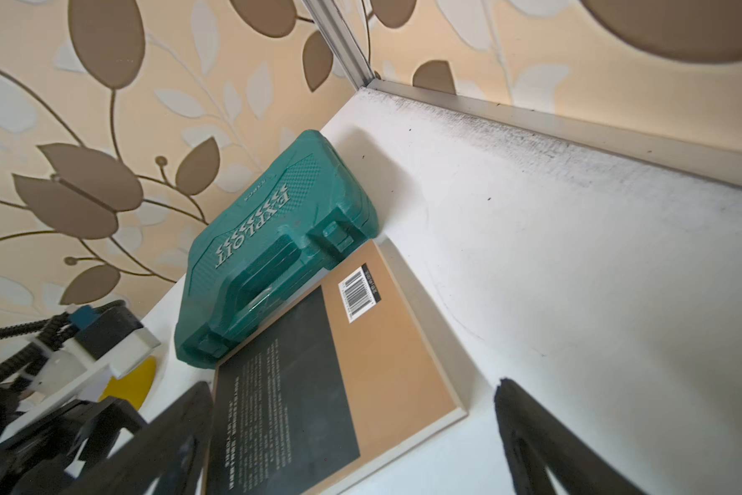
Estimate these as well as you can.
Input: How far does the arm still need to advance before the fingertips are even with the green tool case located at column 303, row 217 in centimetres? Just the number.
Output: 18.7
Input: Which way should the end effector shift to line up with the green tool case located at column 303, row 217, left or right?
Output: left
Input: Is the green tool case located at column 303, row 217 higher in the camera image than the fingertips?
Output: yes
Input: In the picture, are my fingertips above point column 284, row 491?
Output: yes
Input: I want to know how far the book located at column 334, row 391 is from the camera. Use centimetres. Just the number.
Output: 20.0
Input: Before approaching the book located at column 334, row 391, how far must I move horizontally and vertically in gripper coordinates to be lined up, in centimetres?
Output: 1.1 to the left; 9.2 down
